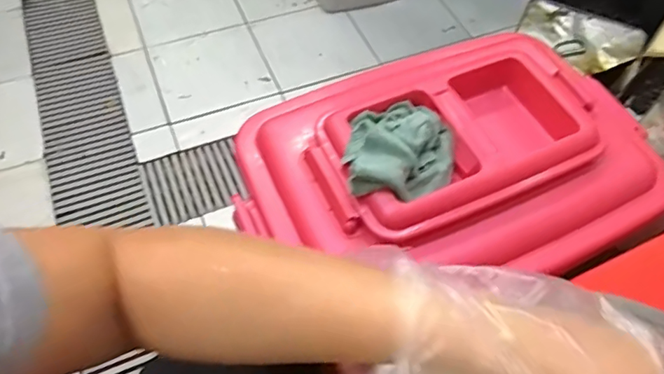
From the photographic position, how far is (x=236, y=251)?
0.265 m

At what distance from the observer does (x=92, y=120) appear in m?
1.344

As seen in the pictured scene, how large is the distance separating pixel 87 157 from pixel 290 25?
2.208 ft

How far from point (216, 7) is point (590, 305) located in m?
1.531

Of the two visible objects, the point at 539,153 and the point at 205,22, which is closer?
the point at 539,153

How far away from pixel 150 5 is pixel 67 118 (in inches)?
18.25

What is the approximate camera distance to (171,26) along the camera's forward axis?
152.7cm

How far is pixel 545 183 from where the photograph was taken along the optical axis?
549mm

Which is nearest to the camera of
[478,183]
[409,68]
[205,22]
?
[478,183]

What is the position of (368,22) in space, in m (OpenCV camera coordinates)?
(0.112, -0.502, 1.588)

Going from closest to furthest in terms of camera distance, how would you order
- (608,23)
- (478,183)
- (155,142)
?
(478,183)
(608,23)
(155,142)

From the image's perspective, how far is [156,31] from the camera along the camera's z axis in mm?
1501

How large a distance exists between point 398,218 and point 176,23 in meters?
1.266

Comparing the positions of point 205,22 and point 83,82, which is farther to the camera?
point 205,22

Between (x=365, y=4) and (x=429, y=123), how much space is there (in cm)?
114.9

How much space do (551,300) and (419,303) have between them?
0.253 ft

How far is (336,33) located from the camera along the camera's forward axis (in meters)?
1.515

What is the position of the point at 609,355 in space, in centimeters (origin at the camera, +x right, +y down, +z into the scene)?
(12.5, 7.6, 23.5)

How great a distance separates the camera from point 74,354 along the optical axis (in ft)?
0.848

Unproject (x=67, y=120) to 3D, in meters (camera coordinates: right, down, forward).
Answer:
(-0.676, -0.169, 1.334)

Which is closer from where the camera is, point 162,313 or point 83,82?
point 162,313

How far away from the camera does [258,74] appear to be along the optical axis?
140.3cm

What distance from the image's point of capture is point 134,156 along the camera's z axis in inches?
49.54
